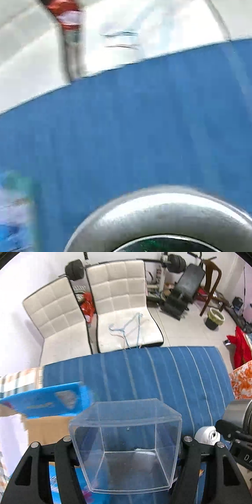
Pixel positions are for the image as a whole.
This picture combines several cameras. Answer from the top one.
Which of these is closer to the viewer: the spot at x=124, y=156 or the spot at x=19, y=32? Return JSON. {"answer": "spot at x=124, y=156"}
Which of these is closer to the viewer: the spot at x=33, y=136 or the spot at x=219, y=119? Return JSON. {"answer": "spot at x=219, y=119"}
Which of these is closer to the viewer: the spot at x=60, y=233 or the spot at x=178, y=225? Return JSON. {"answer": "spot at x=178, y=225"}
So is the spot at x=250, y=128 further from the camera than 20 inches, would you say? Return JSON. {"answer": false}
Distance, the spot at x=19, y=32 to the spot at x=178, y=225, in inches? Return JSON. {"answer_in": 40.8}
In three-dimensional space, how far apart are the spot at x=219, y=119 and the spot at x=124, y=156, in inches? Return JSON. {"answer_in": 4.4}
